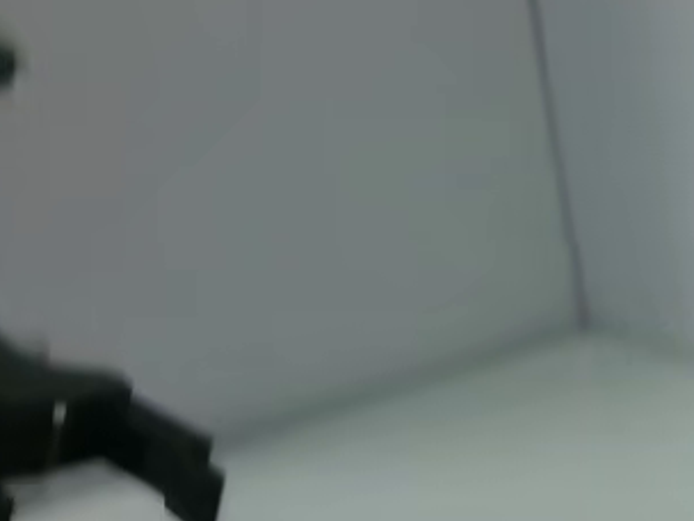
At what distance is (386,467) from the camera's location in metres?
0.900

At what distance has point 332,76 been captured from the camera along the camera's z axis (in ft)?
3.241

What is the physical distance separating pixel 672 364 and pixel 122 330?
0.389m

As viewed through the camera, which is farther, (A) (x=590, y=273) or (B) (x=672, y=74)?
(A) (x=590, y=273)

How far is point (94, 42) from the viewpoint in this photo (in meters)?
0.932

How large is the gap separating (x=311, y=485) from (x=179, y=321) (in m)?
0.159

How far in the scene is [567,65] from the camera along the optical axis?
1.001m

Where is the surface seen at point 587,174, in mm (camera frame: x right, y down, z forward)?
(177, -63, 1015)

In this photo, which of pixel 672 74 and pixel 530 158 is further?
pixel 530 158

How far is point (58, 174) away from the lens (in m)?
0.935

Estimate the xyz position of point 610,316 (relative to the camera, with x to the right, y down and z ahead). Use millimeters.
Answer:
(200, 42, 1038)

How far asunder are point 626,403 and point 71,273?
383 mm

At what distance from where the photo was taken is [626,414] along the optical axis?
0.893 m

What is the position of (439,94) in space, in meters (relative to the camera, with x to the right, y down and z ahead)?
(0.068, -0.121, 1.017)

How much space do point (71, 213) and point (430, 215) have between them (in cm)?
25.9

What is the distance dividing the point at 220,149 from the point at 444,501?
0.305 m

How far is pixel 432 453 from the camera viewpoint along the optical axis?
905 mm

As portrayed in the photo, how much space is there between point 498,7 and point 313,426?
0.336 metres

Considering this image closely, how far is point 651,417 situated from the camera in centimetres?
87.5

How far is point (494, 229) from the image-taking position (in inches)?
41.18
